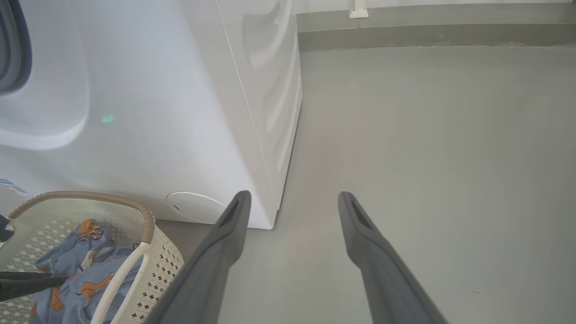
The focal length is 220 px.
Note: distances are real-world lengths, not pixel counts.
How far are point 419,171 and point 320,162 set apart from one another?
0.193 metres

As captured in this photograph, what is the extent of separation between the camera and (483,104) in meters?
0.521

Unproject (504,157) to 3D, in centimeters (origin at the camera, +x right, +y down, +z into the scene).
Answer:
(43.0, -1.2, 41.4)

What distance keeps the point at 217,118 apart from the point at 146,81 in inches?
2.37

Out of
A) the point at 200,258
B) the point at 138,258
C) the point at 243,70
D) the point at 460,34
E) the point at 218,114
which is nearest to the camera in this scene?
the point at 200,258

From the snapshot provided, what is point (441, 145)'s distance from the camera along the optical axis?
17.96 inches

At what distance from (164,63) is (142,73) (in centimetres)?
2.4

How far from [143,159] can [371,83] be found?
0.614m

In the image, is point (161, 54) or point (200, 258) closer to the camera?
point (200, 258)

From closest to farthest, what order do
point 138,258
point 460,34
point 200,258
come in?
point 200,258 < point 138,258 < point 460,34

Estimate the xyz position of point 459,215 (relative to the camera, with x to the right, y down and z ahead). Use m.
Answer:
(0.287, 0.086, 0.355)

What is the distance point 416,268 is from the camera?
315 millimetres

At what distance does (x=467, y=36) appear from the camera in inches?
27.59

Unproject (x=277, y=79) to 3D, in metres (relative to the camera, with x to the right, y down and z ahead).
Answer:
(-0.014, -0.134, 0.348)

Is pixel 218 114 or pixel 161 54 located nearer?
pixel 161 54

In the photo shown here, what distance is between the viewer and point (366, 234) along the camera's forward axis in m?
0.077

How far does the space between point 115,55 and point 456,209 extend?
0.488 meters

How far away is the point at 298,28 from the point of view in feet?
2.694

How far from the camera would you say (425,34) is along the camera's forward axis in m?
0.723

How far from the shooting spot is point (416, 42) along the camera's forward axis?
0.745 meters

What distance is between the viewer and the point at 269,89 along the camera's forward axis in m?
0.307

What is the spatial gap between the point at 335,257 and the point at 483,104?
0.533 metres

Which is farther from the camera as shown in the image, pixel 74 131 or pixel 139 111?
pixel 74 131
